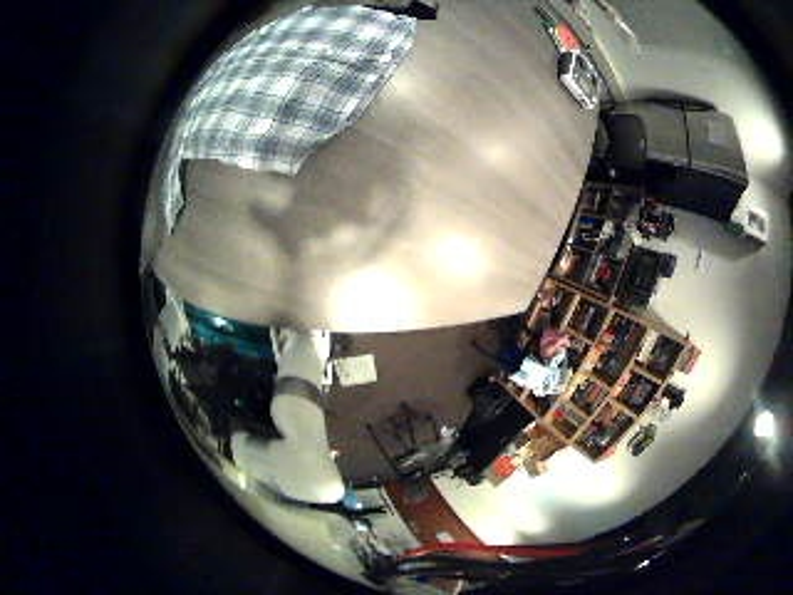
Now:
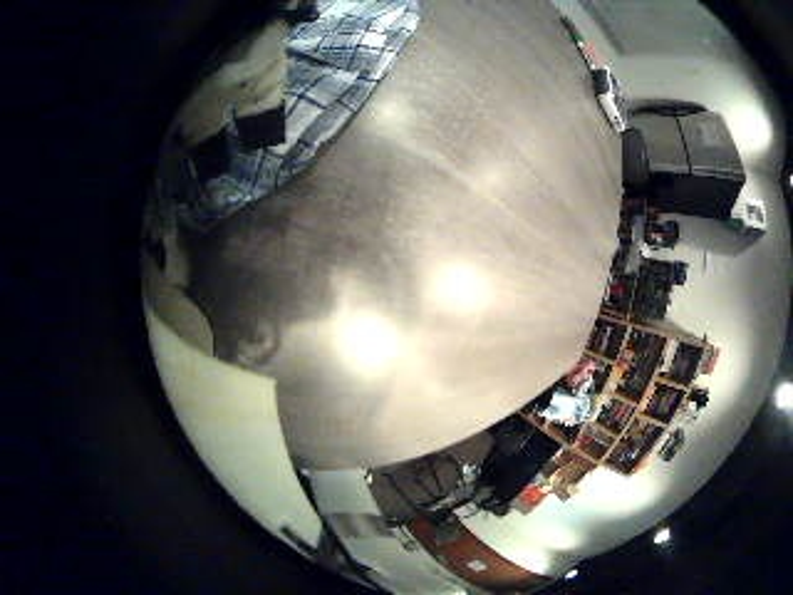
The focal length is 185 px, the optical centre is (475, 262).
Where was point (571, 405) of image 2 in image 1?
[541, 374]
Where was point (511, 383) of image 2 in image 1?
[436, 292]
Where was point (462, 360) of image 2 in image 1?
[390, 253]
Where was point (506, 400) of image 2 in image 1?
[434, 308]
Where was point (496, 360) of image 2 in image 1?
[419, 264]
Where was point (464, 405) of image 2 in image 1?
[394, 293]
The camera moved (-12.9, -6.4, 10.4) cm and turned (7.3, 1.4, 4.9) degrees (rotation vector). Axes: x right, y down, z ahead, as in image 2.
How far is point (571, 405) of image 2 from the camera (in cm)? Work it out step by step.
Same point in image 1: (541, 374)
Lens distortion: too large to triangulate
Estimated depth ≈ 91.1 cm
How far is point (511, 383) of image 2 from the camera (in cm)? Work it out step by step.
Same point in image 1: (436, 292)
Lens distortion: too large to triangulate
Estimated depth ≈ 23.6 cm
